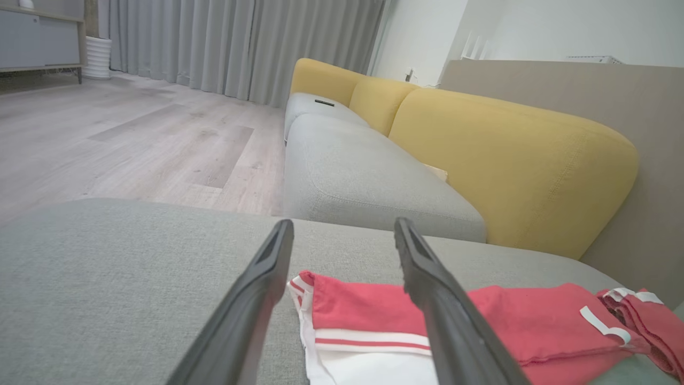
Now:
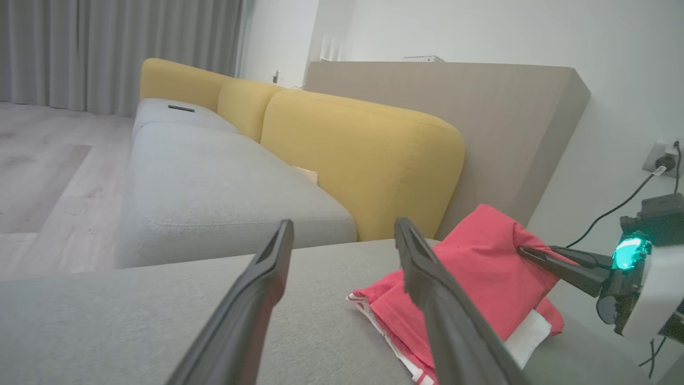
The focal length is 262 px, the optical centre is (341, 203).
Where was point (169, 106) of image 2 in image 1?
[315, 100]
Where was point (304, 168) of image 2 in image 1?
[434, 166]
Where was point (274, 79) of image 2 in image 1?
[407, 77]
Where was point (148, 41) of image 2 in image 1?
[301, 43]
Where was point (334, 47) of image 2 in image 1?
[478, 45]
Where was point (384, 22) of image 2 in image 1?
[544, 16]
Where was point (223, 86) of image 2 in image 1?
[358, 83]
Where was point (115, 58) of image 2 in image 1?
[275, 58]
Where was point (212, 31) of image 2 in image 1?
[354, 32]
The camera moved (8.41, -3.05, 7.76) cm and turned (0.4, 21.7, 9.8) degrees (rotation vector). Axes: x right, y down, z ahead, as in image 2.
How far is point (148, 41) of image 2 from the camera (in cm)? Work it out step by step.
In image 1: (301, 43)
Lens distortion: too large to triangulate
Depth ≈ 272.5 cm
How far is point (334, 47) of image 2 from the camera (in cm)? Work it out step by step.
In image 1: (478, 45)
Lens distortion: small
Corrected for the turn = (478, 45) rotated by (-0.4, -21.7, -9.8) degrees = (343, 51)
Parallax in x = 343 - 334 = 9 px, too small to triangulate
Depth ≈ 182.8 cm
